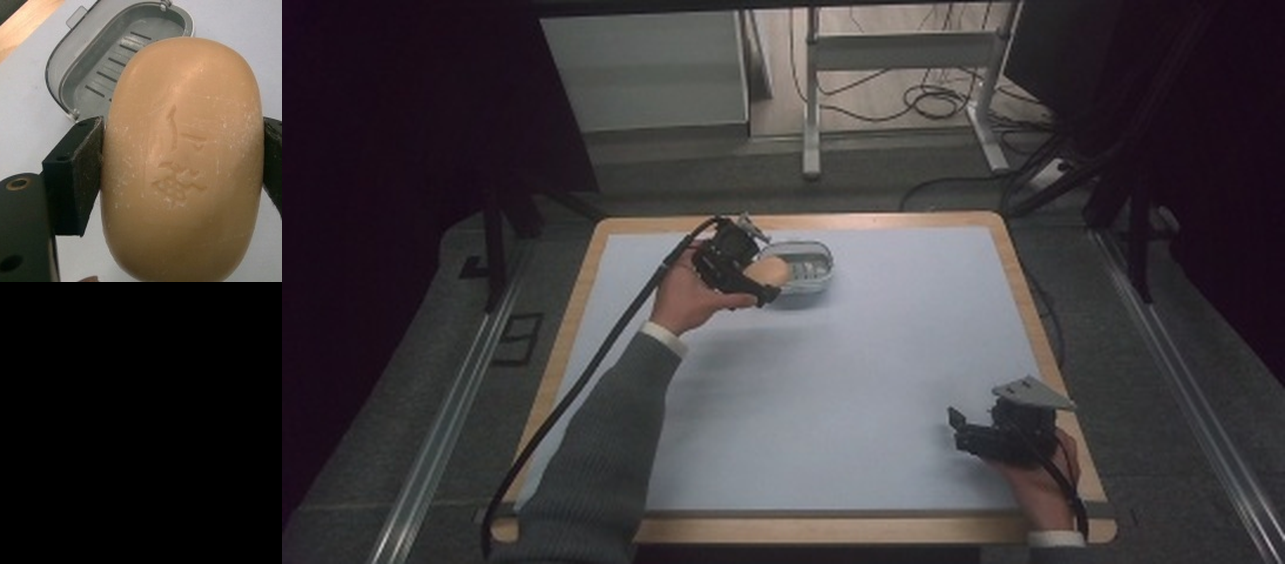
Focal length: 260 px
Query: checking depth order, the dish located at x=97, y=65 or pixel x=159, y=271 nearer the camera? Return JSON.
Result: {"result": "pixel x=159, y=271"}
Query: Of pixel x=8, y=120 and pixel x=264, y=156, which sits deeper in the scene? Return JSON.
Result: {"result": "pixel x=8, y=120"}
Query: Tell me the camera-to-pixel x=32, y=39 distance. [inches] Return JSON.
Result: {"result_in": 11.4}
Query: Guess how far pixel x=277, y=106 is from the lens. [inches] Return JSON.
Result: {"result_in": 8.8}
